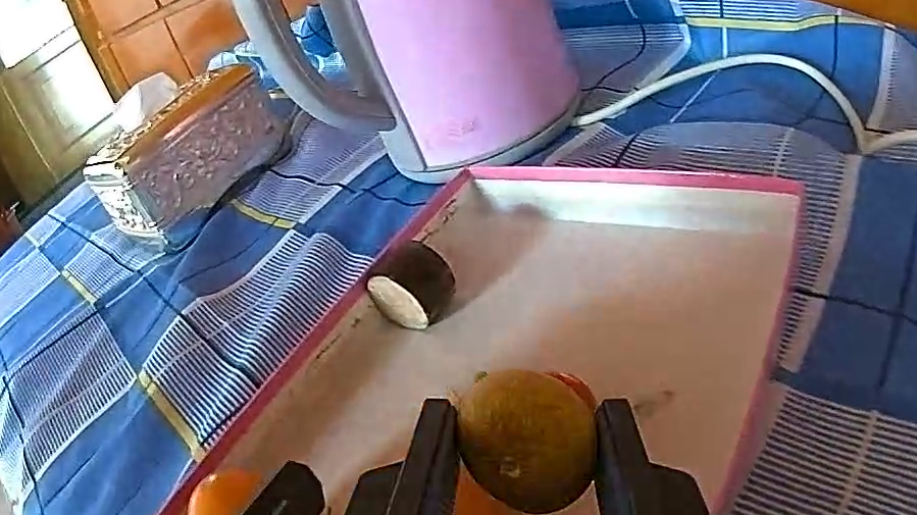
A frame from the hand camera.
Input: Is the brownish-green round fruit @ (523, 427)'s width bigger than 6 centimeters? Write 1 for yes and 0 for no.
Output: 0
